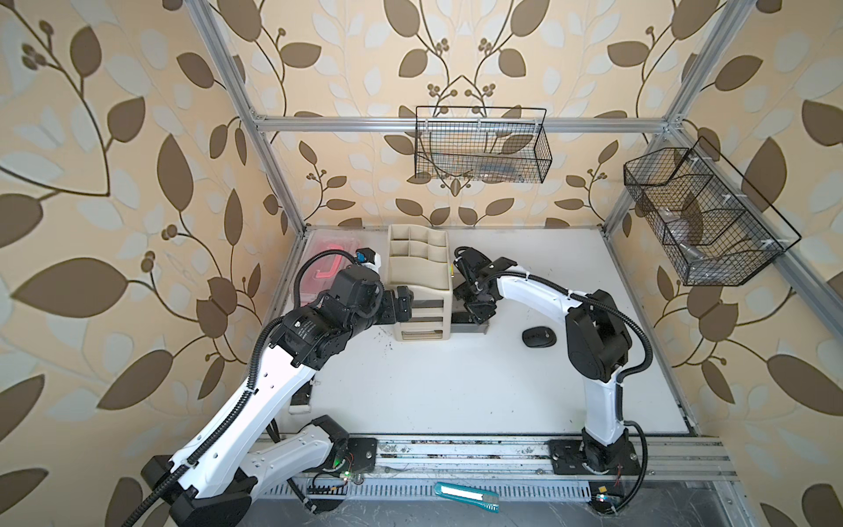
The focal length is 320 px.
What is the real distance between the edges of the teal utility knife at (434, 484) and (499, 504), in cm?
14.1
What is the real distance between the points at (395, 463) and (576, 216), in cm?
101.1
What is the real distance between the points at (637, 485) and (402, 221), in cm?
100.9
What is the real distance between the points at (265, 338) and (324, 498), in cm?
51.0
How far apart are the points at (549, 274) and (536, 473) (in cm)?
59.0
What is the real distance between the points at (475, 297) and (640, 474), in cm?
51.7
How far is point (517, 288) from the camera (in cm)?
63.6
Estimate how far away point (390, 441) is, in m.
0.782
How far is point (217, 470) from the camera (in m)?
0.377
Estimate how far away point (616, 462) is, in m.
0.687
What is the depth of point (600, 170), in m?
1.078
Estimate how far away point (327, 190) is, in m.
1.143
